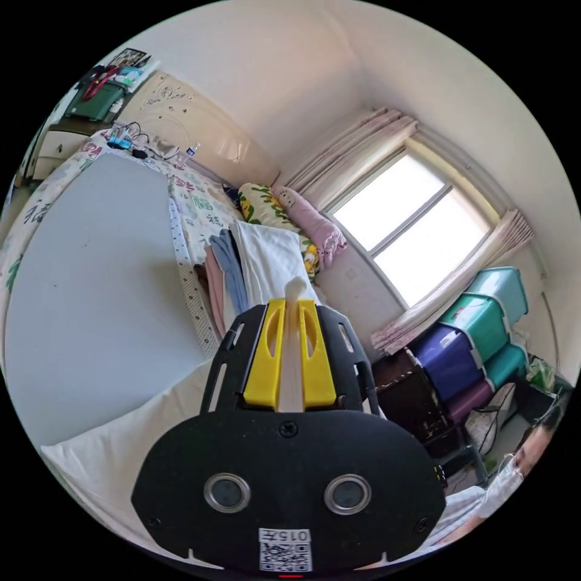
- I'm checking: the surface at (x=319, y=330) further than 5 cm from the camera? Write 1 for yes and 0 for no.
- 1
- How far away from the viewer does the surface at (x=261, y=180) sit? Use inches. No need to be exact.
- I'd estimate 68 in.
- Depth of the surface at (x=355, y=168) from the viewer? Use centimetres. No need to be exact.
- About 132 cm.
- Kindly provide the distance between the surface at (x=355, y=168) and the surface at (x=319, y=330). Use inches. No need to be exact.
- Somewhere around 74 in.
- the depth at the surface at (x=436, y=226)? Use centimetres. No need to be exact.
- The camera is 124 cm from the surface at (x=436, y=226).
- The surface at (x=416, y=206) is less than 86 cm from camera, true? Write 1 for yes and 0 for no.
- 0
